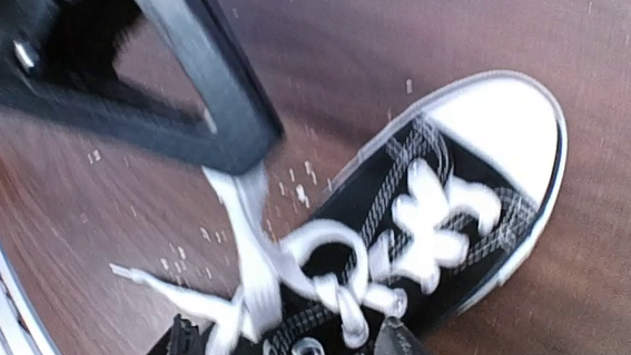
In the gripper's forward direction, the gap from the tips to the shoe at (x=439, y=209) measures 4.8 cm.
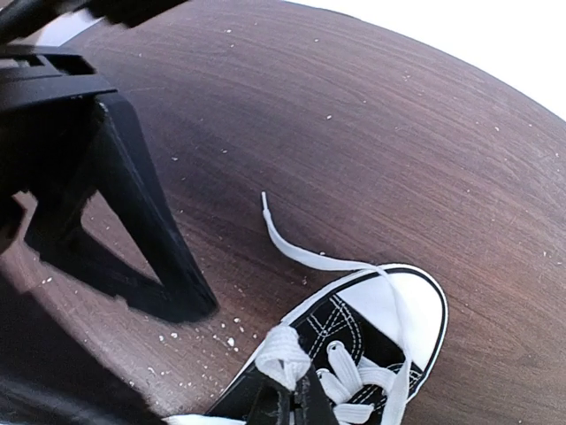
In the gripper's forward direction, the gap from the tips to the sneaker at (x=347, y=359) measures 3.5 cm.
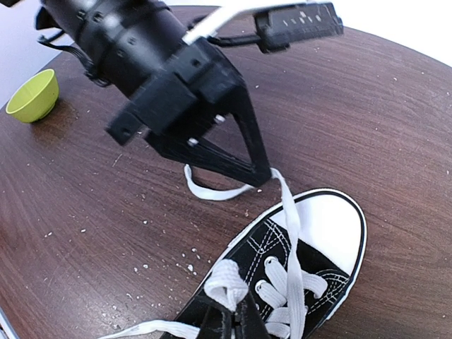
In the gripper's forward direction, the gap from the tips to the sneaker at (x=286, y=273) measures 3.2 cm.
